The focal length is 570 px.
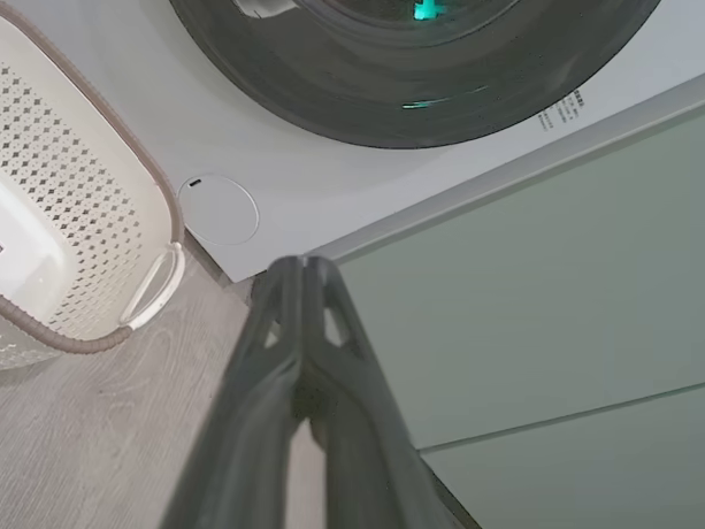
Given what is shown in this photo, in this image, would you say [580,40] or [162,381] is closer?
[580,40]

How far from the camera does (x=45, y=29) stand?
605 mm

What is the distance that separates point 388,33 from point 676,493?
0.895 m

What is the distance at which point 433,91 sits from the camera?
1.809 feet

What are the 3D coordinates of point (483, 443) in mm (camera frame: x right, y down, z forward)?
(213, 291, 971)

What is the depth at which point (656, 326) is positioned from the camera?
751 millimetres

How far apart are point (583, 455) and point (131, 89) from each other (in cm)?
86.9

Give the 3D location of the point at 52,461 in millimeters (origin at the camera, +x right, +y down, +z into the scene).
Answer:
(-277, 183, 522)

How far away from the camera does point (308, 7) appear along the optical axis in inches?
21.48

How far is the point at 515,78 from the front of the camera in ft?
1.743

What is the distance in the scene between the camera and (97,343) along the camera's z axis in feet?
1.414

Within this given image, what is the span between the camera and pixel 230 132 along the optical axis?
654 mm

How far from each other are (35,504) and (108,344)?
0.182 m

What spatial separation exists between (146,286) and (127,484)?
22.0 centimetres

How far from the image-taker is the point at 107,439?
581 mm

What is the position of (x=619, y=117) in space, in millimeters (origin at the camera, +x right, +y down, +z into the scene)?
(271, -149, 575)

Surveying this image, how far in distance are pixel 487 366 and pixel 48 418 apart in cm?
57.6

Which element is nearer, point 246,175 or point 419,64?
point 419,64

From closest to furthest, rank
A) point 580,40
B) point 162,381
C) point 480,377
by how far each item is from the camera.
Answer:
point 580,40, point 162,381, point 480,377

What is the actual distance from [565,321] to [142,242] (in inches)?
21.31

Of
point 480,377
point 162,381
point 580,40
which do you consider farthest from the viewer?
point 480,377

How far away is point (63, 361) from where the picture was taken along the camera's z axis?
0.565 m

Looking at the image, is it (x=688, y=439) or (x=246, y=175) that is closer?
(x=246, y=175)
